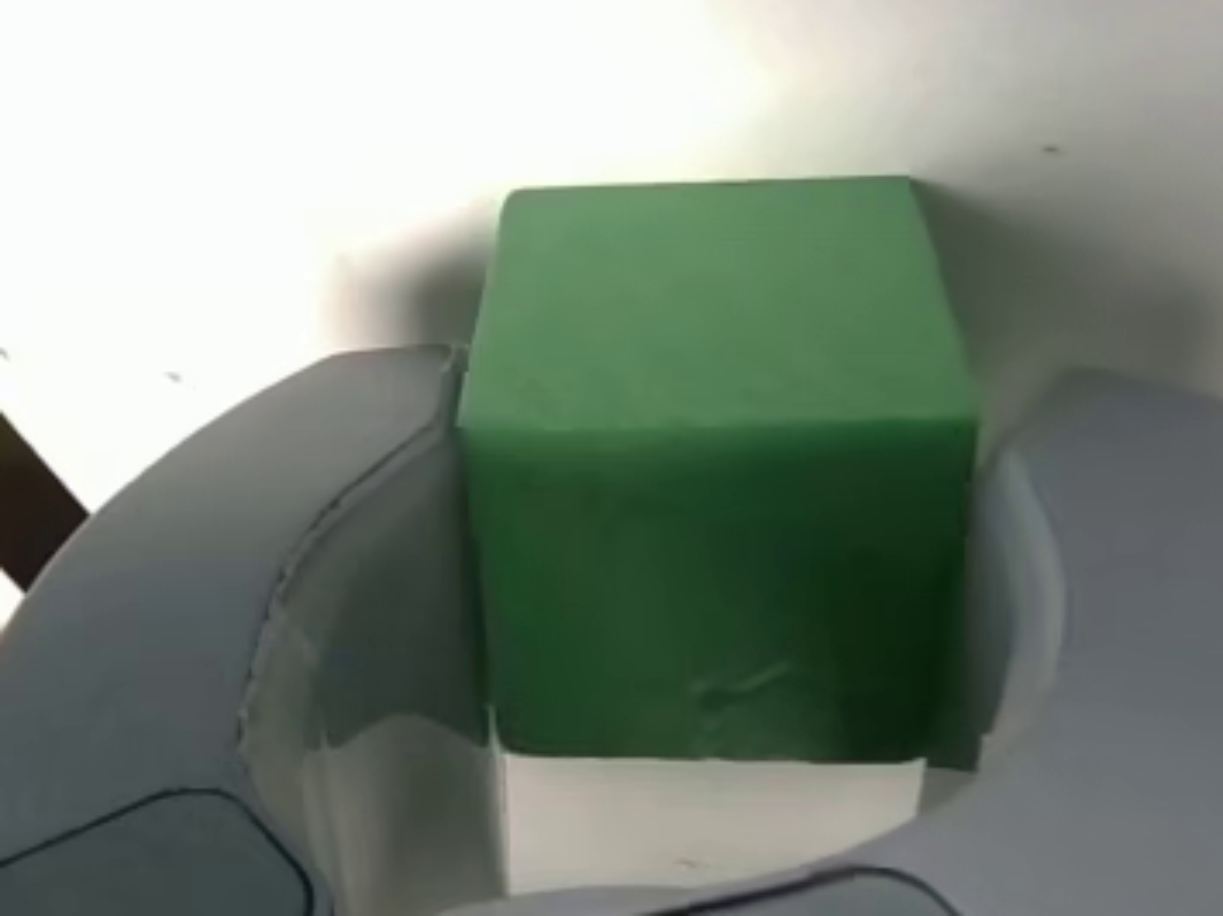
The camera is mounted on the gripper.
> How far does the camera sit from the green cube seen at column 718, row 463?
approximately 100 millimeters
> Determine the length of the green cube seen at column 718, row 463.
approximately 53 millimeters
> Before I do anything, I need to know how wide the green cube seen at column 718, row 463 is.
approximately 38 millimeters
